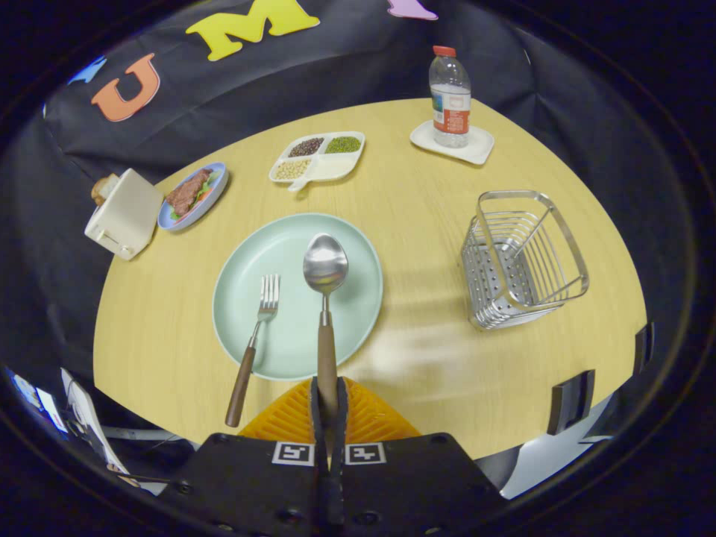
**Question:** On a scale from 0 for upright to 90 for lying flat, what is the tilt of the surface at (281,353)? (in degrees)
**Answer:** 77

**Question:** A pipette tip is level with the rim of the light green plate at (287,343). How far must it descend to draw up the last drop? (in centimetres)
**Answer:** 2

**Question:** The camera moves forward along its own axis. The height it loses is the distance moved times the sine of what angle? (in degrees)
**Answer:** 62

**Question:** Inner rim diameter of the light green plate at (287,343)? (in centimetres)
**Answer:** 20

